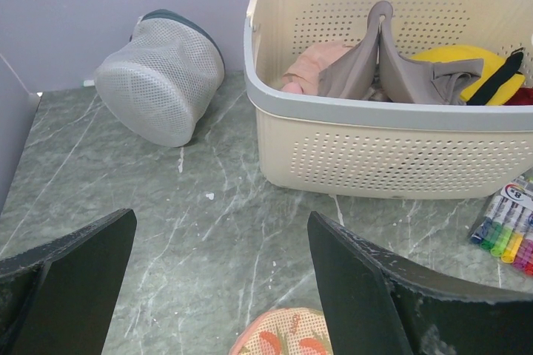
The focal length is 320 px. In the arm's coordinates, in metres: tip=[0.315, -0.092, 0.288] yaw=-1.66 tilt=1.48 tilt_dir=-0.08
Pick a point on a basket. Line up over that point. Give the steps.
Basket: pixel (394, 70)
Spot straight below the gripper: (244, 323)
Error right in the picture ≈ 0.167 m
Error up in the picture ≈ 0.217 m
Picture right, in the arm's axes = (cos(yaw), sin(yaw)) = (cos(-1.66), sin(-1.66)) = (-0.089, -0.996)
Picture up, in the arm's axes = (-sin(yaw), cos(yaw)) = (0.996, -0.089)
Move = error right × picture right + error up × picture up = 0.167 × (-0.089, -0.996) + 0.217 × (0.996, -0.089) = (0.201, -0.186) m
Goal = tip + move = (0.315, -0.092) + (0.201, -0.186) = (0.516, -0.278) m
Length of the move = √(0.201² + (-0.186)²) = 0.274 m
Already lined up (within 0.02 m)? 0.274 ≥ 0.02, so no
